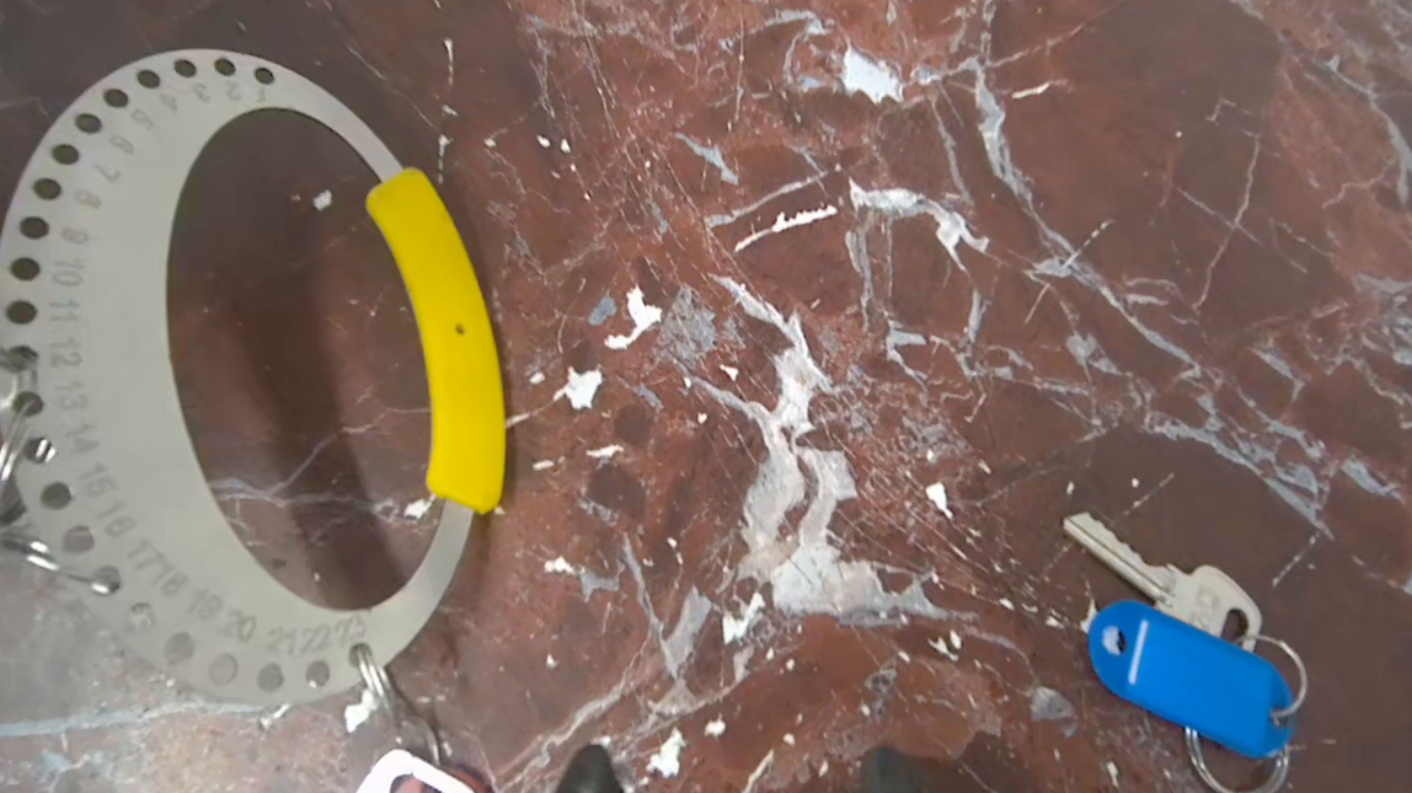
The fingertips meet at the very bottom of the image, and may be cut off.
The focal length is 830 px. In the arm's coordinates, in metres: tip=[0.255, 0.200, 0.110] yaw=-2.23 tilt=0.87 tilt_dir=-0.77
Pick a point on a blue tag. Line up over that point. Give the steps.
Blue tag: pixel (1164, 663)
Where the gripper would land: (661, 731)
Gap right in the image: about 0.121 m
Gap up in the image: about 0.012 m
Image right, in the arm's axes = (cos(yaw), sin(yaw)) = (cos(-2.23), sin(-2.23)) = (-0.612, -0.790)
Image up, in the arm's axes = (-sin(yaw), cos(yaw)) = (0.790, -0.612)
Move = gap right * image right + gap up * image up = 0.121 * (-0.612, -0.790) + 0.012 * (0.790, -0.612) = (-0.065, -0.103) m
New position = tip + move = (0.255, 0.200) + (-0.065, -0.103) = (0.190, 0.097) m
Length of the move = sqrt((-0.065)^2 + (-0.103)^2) = 0.122 m
Already lined up (within 0.02 m)? 0.122 >= 0.02, so no
